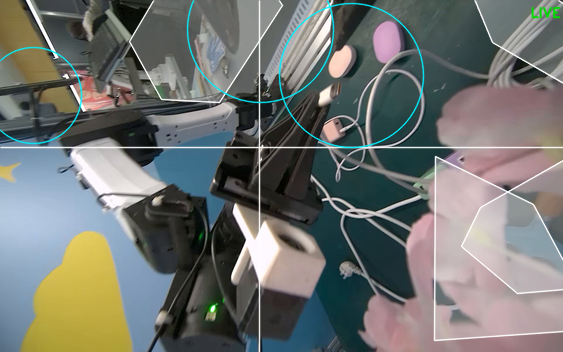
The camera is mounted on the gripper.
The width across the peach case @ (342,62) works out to 4.8 cm.
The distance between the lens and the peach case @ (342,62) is 38.6 cm.
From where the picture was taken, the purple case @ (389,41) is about 32.0 cm away.
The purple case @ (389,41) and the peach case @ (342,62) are 8.7 cm apart.
